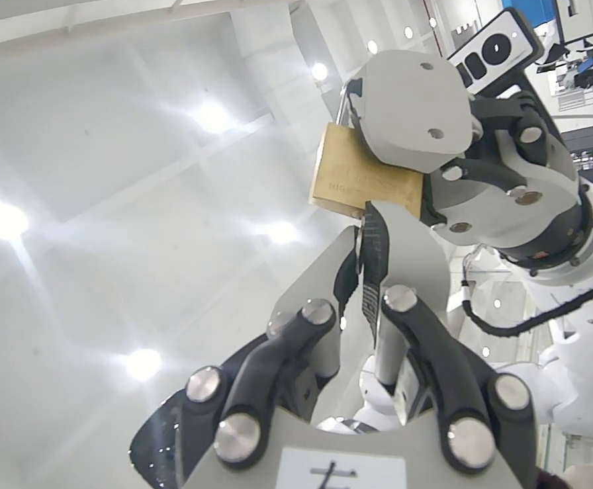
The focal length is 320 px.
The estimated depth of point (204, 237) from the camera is eleven feet.
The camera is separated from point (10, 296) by eight feet.
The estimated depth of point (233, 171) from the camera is eleven feet.
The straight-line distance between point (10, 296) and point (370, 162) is ten feet.
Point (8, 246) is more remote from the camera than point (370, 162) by seven feet.
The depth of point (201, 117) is eleven feet.
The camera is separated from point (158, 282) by ten feet.
